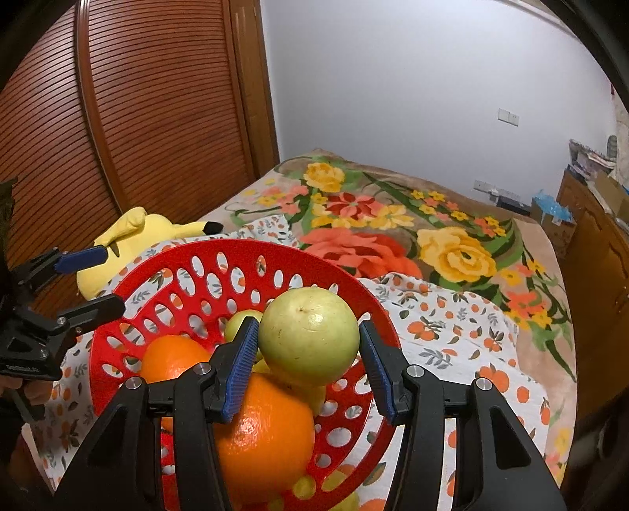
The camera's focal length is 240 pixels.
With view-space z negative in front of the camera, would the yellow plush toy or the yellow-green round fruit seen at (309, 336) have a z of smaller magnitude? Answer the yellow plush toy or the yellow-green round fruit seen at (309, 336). the yellow-green round fruit
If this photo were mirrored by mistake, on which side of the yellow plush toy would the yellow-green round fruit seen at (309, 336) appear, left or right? left
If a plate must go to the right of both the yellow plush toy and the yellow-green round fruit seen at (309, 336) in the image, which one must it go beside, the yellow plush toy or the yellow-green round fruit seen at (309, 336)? the yellow-green round fruit
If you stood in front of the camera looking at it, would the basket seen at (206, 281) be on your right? yes
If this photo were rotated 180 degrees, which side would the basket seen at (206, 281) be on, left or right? right
